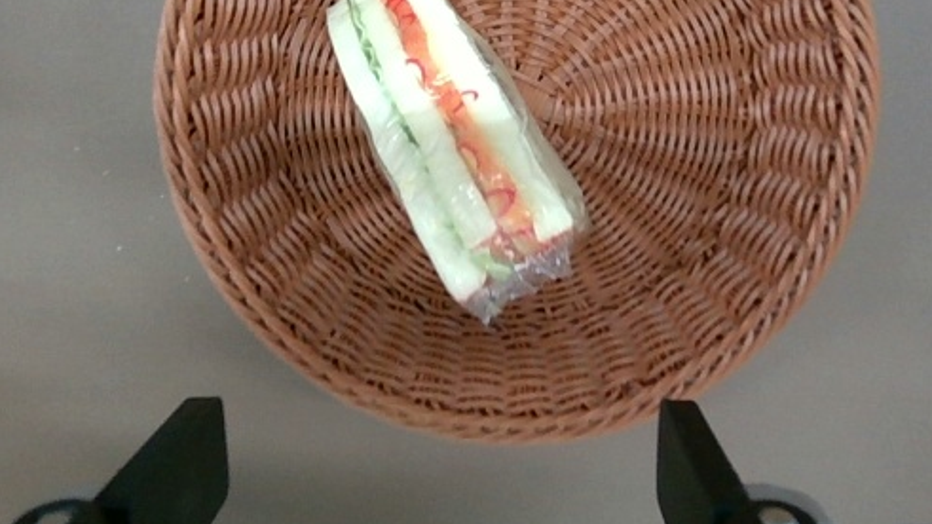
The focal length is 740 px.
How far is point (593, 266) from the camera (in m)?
0.357
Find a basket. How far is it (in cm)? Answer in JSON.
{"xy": [726, 90], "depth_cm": 33.9}
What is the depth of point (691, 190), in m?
0.350
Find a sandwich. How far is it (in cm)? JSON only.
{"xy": [450, 156], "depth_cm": 24.9}
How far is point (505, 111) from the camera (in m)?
0.253
